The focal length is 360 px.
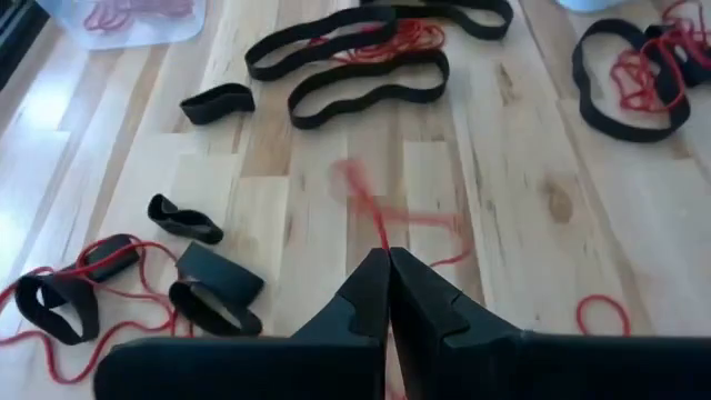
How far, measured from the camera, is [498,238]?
245mm

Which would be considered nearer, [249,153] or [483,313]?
[483,313]

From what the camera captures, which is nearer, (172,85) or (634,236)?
(634,236)

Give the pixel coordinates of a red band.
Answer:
[380,222]

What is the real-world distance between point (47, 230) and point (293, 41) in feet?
0.832

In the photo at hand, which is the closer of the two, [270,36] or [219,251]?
[219,251]

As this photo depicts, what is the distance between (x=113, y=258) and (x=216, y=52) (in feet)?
0.706

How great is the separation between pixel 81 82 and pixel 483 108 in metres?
0.364

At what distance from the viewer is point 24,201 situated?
269 mm

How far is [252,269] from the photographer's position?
0.239 m

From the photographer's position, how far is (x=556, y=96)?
30.7 centimetres

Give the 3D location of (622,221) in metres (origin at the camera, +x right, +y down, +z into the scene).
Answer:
(0.185, 0.013, 0.249)

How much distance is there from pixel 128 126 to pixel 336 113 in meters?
0.177

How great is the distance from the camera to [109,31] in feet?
1.071

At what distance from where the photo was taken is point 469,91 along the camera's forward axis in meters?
0.312

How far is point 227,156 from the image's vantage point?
285 mm

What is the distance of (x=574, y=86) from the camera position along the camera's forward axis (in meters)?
0.311

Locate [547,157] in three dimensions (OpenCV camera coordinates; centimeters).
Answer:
(14.6, -3.5, 27.6)
